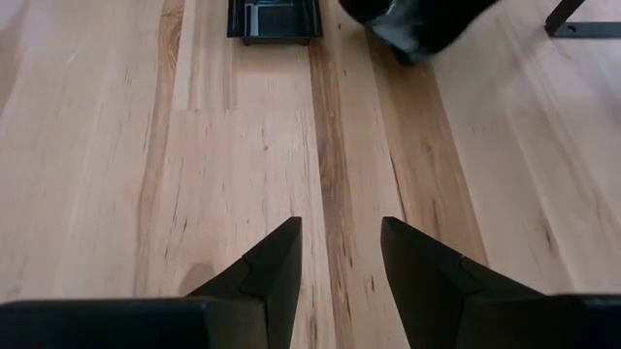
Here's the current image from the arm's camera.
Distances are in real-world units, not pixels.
Distance between pixel column 480, row 81 and pixel column 276, row 304 please
=> My estimate is 221 millimetres.
Find how much deeper pixel column 480, row 81 is than pixel column 224, row 261 in this image.
=> By about 64 millimetres.
What's the camera depth reading for pixel column 122, row 206?
=> Depth: 166 millimetres.
From the camera, how far is pixel column 276, row 304?
=> Somewhere near 66 millimetres.
For this image, determine the depth of pixel column 48, row 284.
=> Maybe 148 millimetres.
Less than 300 millimetres between the lens and pixel column 144, row 280? Answer yes or no.
=> yes
distance camera pixel column 49, row 261
=> The depth is 152 millimetres.
How far is pixel column 49, row 261 to pixel column 48, row 284?
=> That's roughly 11 millimetres.
